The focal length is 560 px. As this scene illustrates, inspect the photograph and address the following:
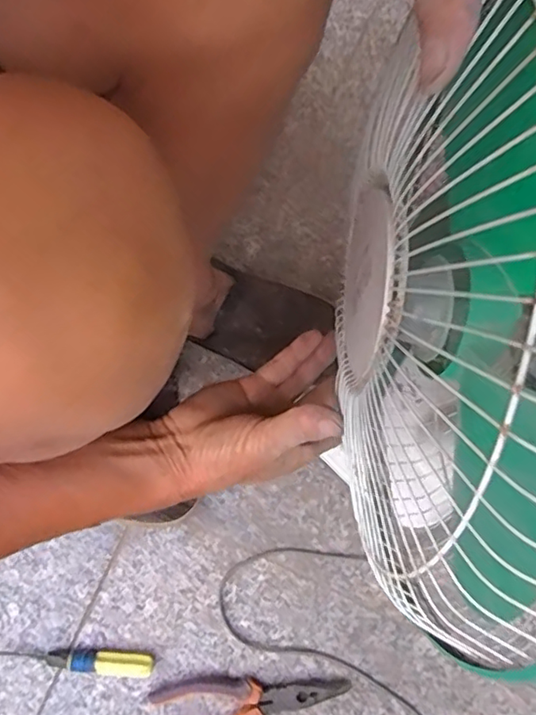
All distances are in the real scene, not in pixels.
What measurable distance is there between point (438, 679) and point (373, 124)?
49.2cm

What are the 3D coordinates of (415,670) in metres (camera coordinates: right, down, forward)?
(0.136, 0.292, 0.530)

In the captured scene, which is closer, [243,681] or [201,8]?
[201,8]

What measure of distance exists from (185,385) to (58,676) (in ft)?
1.00

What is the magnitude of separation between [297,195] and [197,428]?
381 mm

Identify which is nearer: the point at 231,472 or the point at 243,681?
the point at 231,472

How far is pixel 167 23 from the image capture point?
184 millimetres

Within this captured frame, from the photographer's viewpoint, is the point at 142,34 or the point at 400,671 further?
the point at 400,671

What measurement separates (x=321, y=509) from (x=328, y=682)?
15.5cm

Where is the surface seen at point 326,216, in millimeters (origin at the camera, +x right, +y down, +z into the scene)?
(64, -159, 649)

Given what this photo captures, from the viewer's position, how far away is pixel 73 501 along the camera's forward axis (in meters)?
0.32

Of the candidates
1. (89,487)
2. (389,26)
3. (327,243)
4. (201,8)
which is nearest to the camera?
(201,8)

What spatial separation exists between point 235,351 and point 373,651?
310 millimetres

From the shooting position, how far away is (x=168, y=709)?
514mm

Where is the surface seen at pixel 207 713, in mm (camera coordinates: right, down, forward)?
(-57, 332, 516)

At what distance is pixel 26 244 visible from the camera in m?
0.14

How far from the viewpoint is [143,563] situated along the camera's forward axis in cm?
54.7

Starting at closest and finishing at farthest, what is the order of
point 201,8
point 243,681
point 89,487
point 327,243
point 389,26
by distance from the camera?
point 201,8, point 89,487, point 243,681, point 327,243, point 389,26

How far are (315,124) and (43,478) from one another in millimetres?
532

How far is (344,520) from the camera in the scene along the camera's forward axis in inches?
22.18

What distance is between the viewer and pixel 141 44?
19.2 centimetres

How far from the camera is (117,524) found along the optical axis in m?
0.55

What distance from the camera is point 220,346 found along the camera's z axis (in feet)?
1.73
